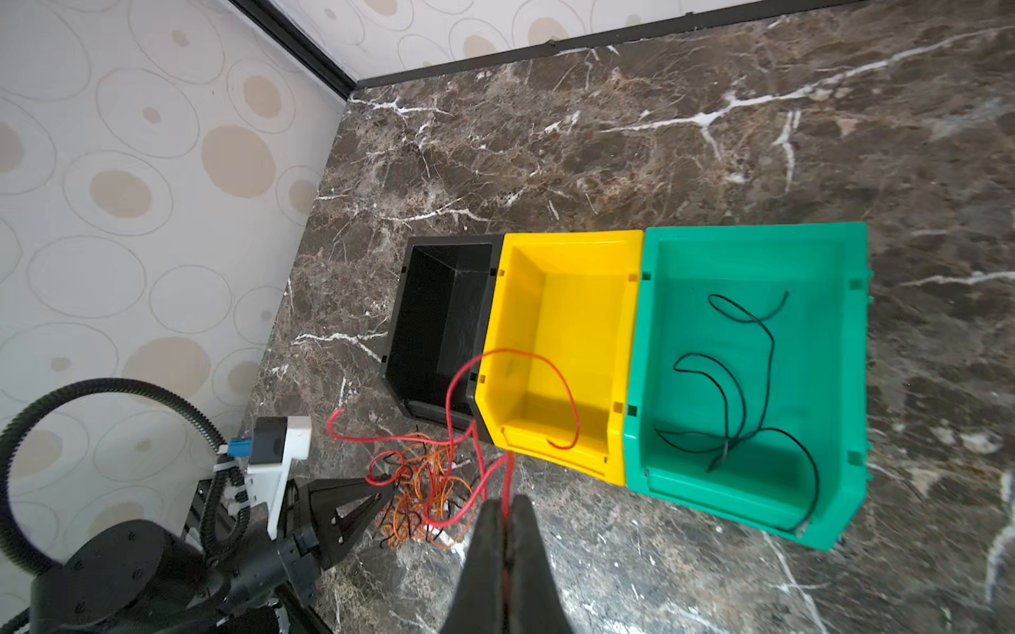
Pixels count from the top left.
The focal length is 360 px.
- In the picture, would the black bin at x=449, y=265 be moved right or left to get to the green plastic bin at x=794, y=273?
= right
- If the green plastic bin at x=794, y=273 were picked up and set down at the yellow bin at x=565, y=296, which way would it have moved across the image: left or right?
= left
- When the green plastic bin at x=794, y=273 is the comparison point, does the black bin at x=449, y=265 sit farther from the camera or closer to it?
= farther
